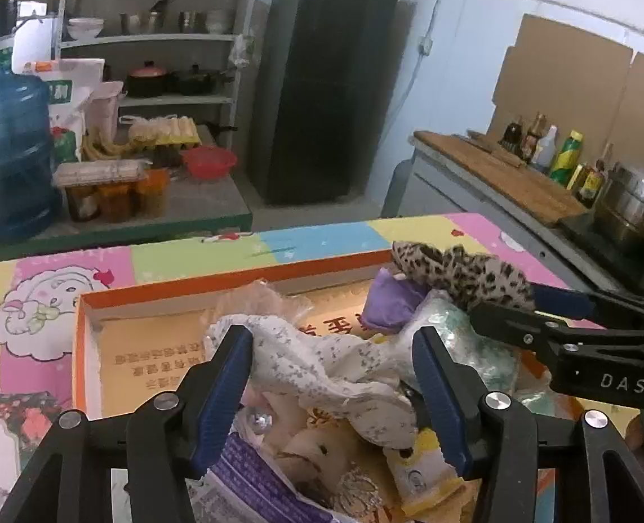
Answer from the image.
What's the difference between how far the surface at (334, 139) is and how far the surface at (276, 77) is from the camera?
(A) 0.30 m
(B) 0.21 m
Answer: A
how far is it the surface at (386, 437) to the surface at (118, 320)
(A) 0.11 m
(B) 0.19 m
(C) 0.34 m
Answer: B
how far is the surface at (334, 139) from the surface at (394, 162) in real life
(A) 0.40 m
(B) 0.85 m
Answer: A
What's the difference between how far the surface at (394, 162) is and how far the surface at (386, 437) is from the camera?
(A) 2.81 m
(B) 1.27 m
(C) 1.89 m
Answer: C
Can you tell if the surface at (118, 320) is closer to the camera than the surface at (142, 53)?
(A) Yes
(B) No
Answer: A
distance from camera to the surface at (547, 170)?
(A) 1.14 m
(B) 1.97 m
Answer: A
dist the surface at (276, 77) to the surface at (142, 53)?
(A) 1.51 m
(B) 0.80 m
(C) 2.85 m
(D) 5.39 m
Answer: B
